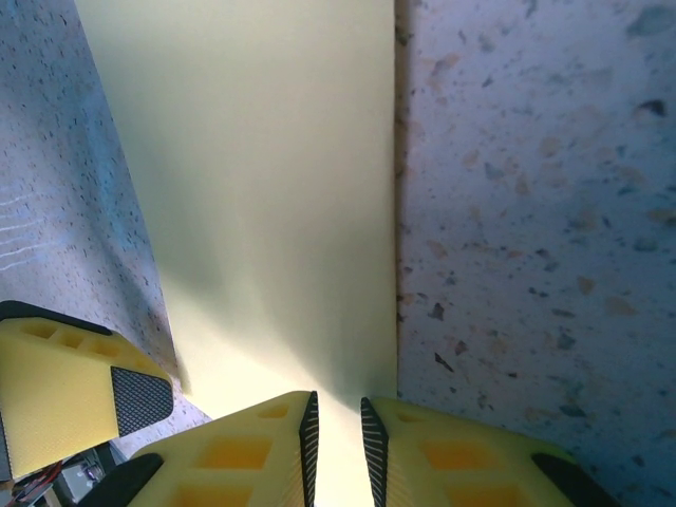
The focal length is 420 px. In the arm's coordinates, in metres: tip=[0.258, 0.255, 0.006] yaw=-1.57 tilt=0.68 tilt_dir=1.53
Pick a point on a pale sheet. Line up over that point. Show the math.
Pale sheet: at (251, 105)
Where the gripper would land: (352, 404)
Error right in the picture: about -0.024 m
Error up in the picture: about 0.064 m
Picture right, in the arm's axes = (cos(yaw), sin(yaw)) = (cos(-1.57), sin(-1.57)) = (0.001, -1.000)
Picture up, in the arm's axes = (-sin(yaw), cos(yaw)) = (1.000, 0.001)
Move = error right * picture right + error up * picture up = -0.024 * (0.001, -1.000) + 0.064 * (1.000, 0.001) = (0.064, 0.024) m
Target = tip + move = (0.258, 0.255) + (0.064, 0.024) = (0.322, 0.279) m
Length of the move = sqrt(0.064^2 + 0.024^2) = 0.068 m
Lined up before the move (within 0.02 m)? 0.068 >= 0.02, so no
